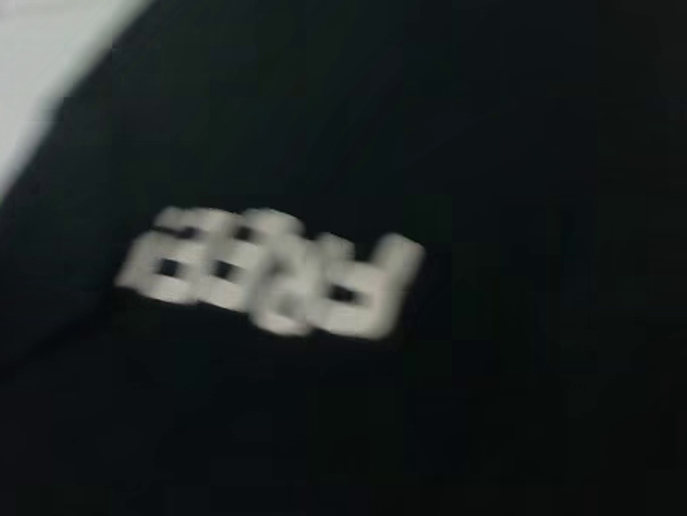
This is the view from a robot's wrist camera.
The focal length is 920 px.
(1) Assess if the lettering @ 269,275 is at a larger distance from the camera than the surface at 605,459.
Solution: Yep.
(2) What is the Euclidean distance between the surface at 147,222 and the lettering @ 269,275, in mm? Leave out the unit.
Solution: 104
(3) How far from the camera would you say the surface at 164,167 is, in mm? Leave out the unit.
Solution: 499
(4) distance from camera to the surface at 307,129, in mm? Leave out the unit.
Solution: 448
